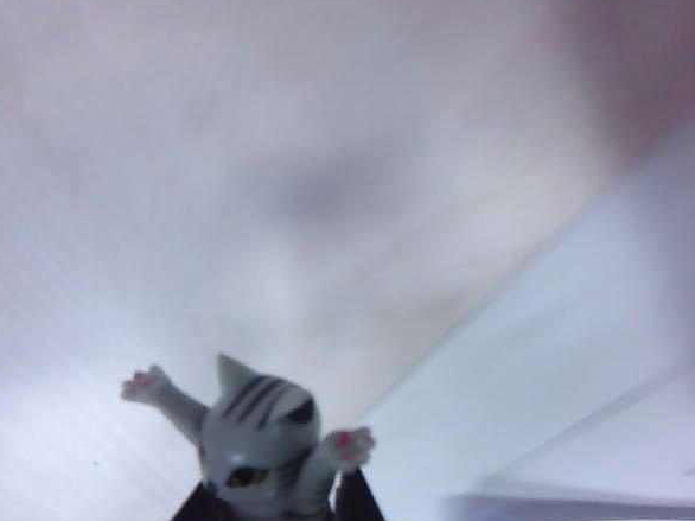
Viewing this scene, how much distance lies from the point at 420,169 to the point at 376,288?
0.096 feet

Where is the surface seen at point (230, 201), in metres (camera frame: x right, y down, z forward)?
(-0.024, -0.012, 0.109)

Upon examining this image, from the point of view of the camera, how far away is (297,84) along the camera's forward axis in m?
0.10

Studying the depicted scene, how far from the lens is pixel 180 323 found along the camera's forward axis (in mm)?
121

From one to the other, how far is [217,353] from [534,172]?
8.1cm

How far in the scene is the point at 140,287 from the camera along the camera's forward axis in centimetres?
11.7

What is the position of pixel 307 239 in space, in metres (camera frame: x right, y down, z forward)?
(-0.008, -0.005, 0.115)

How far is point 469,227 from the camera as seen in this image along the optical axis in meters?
0.12

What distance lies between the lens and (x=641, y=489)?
159 millimetres

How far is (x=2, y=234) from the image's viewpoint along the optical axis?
0.355ft

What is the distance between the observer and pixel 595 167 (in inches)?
4.42

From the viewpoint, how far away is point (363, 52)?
0.10m

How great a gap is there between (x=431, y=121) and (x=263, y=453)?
0.07 metres

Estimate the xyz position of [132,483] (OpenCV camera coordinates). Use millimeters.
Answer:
(-56, 58, 142)

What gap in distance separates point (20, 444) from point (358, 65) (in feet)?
0.40

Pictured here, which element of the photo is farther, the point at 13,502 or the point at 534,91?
the point at 13,502

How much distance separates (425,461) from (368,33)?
109 mm

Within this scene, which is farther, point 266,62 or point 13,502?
point 13,502

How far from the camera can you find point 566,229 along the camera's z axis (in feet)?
0.39

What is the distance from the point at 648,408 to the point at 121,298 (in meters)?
0.14

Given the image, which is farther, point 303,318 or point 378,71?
point 303,318
